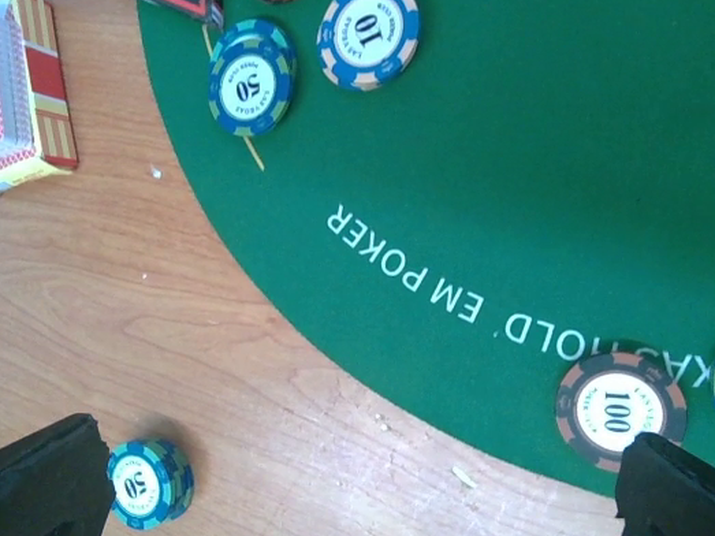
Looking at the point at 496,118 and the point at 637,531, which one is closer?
the point at 637,531

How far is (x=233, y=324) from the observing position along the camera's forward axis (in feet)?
0.791

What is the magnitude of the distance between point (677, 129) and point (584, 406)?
96mm

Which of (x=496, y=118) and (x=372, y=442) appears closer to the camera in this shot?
(x=496, y=118)

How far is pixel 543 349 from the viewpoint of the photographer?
7.45 inches

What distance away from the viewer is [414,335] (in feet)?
0.679

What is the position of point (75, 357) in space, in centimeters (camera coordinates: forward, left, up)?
(27.8, 14.6, -4.7)

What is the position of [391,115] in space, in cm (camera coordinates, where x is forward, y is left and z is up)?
(20.9, -1.3, 6.0)

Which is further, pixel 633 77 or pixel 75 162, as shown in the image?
pixel 75 162

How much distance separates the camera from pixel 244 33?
22.5 cm

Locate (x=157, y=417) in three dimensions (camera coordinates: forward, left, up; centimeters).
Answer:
(25.8, 9.6, -7.2)

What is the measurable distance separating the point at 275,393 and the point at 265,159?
10.1 cm

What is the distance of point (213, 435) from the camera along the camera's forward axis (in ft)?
0.806

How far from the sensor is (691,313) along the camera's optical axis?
172 millimetres

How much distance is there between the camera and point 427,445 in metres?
0.208

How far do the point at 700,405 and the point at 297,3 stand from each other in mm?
213

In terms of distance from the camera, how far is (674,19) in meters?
0.172

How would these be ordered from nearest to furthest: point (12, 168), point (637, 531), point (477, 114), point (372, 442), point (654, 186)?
1. point (637, 531)
2. point (654, 186)
3. point (477, 114)
4. point (372, 442)
5. point (12, 168)

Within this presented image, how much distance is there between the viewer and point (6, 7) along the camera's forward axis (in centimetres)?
26.5

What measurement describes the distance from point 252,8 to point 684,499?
23.3cm

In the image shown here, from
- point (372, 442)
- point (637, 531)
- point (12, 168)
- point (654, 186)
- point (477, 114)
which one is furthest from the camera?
point (12, 168)

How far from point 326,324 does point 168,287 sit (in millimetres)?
84

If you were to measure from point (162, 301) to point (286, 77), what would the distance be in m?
0.120
